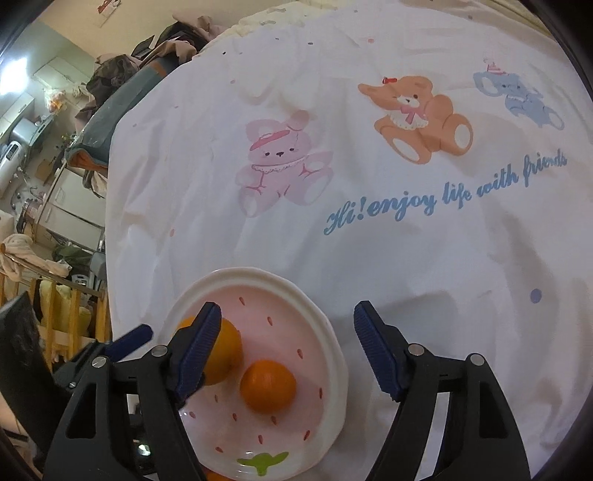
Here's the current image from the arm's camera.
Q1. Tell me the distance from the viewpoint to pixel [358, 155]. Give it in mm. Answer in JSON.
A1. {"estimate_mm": 183}

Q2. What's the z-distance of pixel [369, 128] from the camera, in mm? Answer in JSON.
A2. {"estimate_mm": 186}

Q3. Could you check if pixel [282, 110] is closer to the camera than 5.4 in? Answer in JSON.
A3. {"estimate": false}

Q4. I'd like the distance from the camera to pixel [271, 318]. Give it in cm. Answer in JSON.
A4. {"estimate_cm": 18.7}

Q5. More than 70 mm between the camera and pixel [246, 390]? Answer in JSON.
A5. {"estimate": true}

